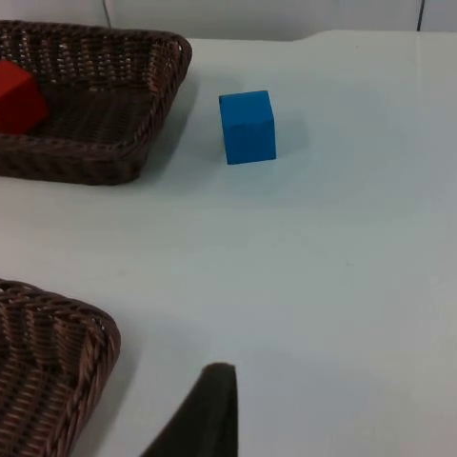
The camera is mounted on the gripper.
(1) If I pad the canvas so the red cube at pixel (x=5, y=95) ends up centred, which side needs the extra padding, left or right?
Solution: Left
(2) Suppose the red cube at pixel (x=5, y=95) leans over sideways onto the blue cube at pixel (x=248, y=127). Which side of the red cube at pixel (x=5, y=95) should be propped, right or left, camera's view?
Solution: Right
